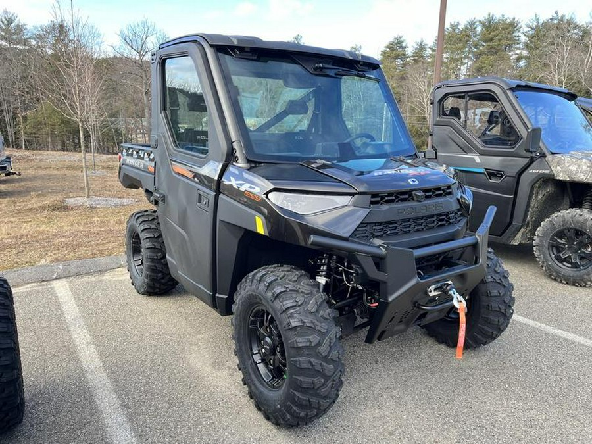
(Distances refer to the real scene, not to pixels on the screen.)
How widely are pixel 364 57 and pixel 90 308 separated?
3.35 meters

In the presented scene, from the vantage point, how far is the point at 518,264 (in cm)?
580

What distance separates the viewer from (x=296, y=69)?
3.04m

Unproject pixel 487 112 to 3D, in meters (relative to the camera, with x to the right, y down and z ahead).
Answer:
(2.46, -1.41, 5.66)

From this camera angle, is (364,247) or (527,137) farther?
(527,137)

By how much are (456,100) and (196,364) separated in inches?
190

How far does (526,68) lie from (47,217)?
3542 centimetres

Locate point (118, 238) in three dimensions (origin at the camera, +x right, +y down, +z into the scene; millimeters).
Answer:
(-2694, 250, 6715)

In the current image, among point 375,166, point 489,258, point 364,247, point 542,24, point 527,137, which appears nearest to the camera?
point 364,247

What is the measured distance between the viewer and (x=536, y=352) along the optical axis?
11.3 feet

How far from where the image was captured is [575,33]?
29.5m

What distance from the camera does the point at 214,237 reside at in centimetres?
287

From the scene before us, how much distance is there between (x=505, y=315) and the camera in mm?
3189

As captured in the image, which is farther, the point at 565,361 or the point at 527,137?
the point at 527,137

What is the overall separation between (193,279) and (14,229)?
571 cm

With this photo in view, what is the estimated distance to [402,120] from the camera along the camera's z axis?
3.51 metres

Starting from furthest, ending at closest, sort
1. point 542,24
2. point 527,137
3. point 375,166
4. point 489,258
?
point 542,24 > point 527,137 > point 489,258 > point 375,166

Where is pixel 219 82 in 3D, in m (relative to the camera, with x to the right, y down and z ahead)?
(-0.49, -0.89, 2.83)

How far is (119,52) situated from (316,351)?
1041 inches

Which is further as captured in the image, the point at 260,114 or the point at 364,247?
the point at 260,114

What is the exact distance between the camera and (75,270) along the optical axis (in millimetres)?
5145

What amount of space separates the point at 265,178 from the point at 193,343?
5.64 feet

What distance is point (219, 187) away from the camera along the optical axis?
2.81m
